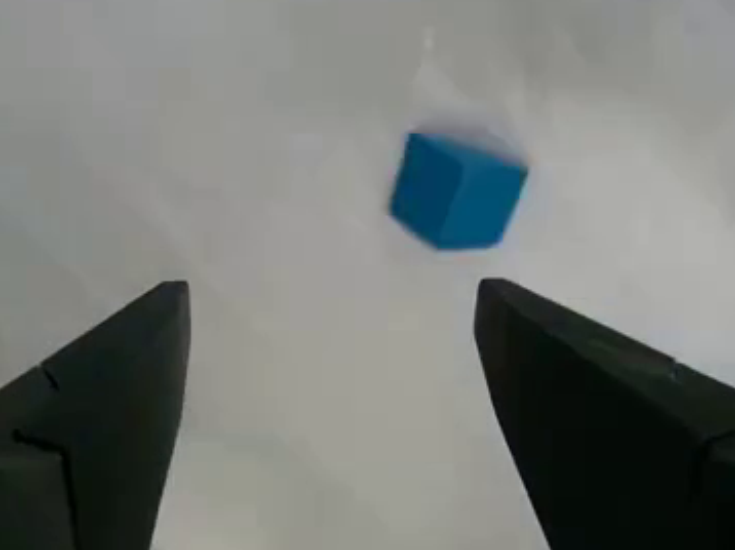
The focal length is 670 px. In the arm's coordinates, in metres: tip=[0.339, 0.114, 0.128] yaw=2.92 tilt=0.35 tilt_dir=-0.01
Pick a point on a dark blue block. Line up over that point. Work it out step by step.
Dark blue block: at (460, 183)
Spot straight below the gripper: (451, 105)
Error right in the image ≈ 0.006 m
Error up in the image ≈ -0.019 m
Image right, in the arm's axes = (cos(yaw), sin(yaw)) = (cos(2.92), sin(2.92)) = (-0.976, 0.220)
Image up, in the arm's axes = (-sin(yaw), cos(yaw)) = (-0.220, -0.976)
Move = error right · image right + error up · image up = 0.006 · (-0.976, 0.220) + (-0.019) · (-0.220, -0.976) = (-0.002, 0.020) m
New position = tip + move = (0.339, 0.114) + (-0.002, 0.020) = (0.337, 0.134) m
Length of the move = √((-0.002)² + 0.020²) = 0.02010 m
Already lined up (within 0.02 m)? 0.02010 ≥ 0.02, so no
